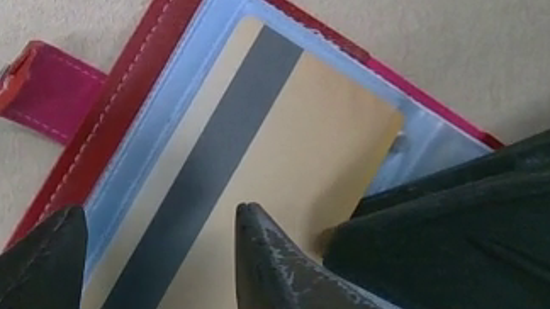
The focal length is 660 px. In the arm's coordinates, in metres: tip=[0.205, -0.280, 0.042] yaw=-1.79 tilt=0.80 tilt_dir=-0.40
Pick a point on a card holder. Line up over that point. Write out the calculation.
Card holder: pixel (89, 140)
Going straight down, the gripper lands at: (148, 202)
Gap right in the image ≈ -0.015 m
Gap up in the image ≈ 0.015 m
Image right, in the arm's axes = (cos(yaw), sin(yaw)) = (cos(-1.79), sin(-1.79)) = (-0.217, -0.976)
Image up, in the arm's axes = (-sin(yaw), cos(yaw)) = (0.976, -0.217)
Move = gap right · image right + gap up · image up = -0.015 · (-0.217, -0.976) + 0.015 · (0.976, -0.217) = (0.018, 0.011) m
Goal = tip + move = (0.205, -0.280) + (0.018, 0.011) = (0.223, -0.269) m
Distance to move = √(0.018² + 0.011²) = 0.021 m
Lined up before the move (within 0.02 m)? 0.021 ≥ 0.02, so no
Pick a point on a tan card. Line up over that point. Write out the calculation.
Tan card: pixel (314, 162)
Going straight down, the gripper lands at: (148, 202)
Gap right in the image ≈ 0.044 m
Gap up in the image ≈ 0.010 m
Image right, in the arm's axes = (cos(yaw), sin(yaw)) = (cos(-1.79), sin(-1.79)) = (-0.217, -0.976)
Image up, in the arm's axes = (-sin(yaw), cos(yaw)) = (0.976, -0.217)
Move = gap right · image right + gap up · image up = 0.044 · (-0.217, -0.976) + 0.010 · (0.976, -0.217) = (0.000, -0.045) m
Goal = tip + move = (0.205, -0.280) + (0.000, -0.045) = (0.205, -0.325) m
Distance to move = √(0.000² + (-0.045)²) = 0.045 m
Lined up before the move (within 0.02 m)? 0.045 ≥ 0.02, so no
